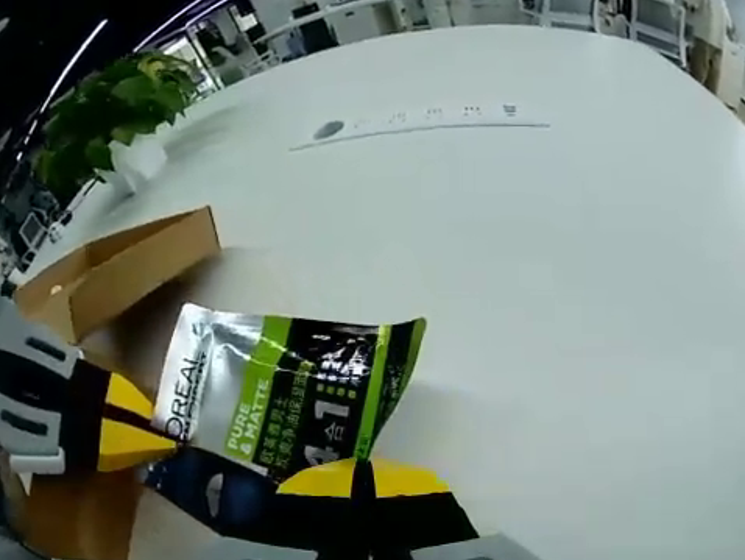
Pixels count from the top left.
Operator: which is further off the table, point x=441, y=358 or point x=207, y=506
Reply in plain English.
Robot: It's point x=207, y=506.
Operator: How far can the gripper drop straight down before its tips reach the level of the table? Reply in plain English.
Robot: The tips are 2.8 centimetres up.
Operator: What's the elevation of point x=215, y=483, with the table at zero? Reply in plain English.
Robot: Its height is 3.1 centimetres.
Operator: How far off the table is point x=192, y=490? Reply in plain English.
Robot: Its height is 3.0 centimetres.
